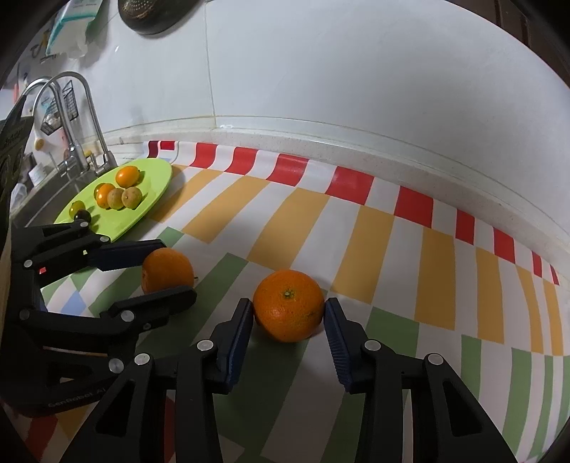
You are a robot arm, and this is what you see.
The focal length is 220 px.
Estimate how far from the lens the spot at (410, 274) is.
=> 15.3 centimeters
Is the spot at (236, 228) more remote from the camera than the spot at (247, 97)? Answer yes or no.
=> No
How much distance separates the camera from the spot at (307, 133)?
=> 23.2 centimeters
distance camera the spot at (382, 300)
=> 14.0 centimeters
Is it the case that the spot at (436, 98) is closer to the camera than the spot at (162, 341)? Answer yes or no.
=> No
